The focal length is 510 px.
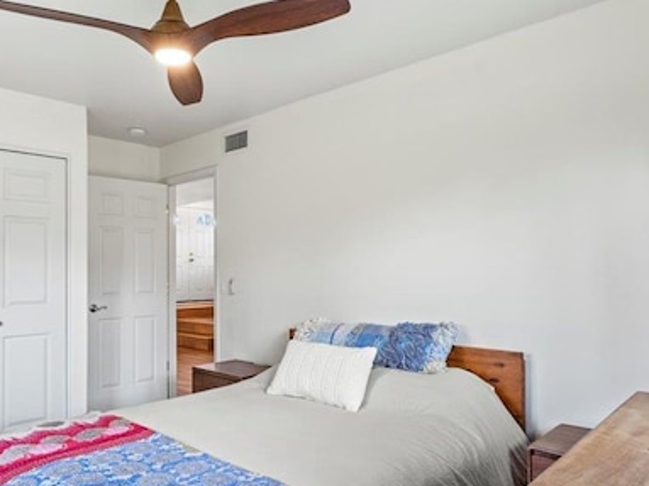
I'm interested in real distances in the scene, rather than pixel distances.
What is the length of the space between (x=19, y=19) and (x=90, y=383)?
282 cm

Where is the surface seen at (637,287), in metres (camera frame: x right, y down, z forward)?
(1.34, 0.19, 2.30)

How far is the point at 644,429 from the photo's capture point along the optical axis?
1.36 metres

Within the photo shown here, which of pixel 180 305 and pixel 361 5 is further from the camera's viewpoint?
pixel 180 305

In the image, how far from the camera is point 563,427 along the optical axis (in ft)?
7.66

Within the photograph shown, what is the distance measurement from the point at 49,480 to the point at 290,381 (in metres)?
1.32

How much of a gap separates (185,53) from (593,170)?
6.11 ft

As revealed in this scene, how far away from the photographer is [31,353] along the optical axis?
3322 millimetres

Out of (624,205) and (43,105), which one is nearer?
(624,205)

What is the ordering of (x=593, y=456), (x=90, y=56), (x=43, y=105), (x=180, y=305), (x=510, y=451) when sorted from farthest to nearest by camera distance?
1. (x=180, y=305)
2. (x=43, y=105)
3. (x=90, y=56)
4. (x=510, y=451)
5. (x=593, y=456)

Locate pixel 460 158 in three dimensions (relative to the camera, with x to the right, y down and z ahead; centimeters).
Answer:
(73, -46, 287)

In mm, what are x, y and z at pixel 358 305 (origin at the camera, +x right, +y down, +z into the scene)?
(206, 402, 3245)

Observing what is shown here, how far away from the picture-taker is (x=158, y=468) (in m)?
1.58

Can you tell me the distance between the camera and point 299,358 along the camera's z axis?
2.69 meters

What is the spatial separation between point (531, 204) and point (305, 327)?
1451mm

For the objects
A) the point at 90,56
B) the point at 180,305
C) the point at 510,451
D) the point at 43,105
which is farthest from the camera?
the point at 180,305

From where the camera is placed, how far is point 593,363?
2.39m

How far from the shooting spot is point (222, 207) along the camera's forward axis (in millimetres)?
4172

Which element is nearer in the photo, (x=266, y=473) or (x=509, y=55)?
(x=266, y=473)

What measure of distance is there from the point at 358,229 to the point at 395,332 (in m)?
0.77

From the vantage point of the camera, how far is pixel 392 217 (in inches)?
123

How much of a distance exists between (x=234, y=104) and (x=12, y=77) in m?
1.41

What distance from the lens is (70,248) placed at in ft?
11.6
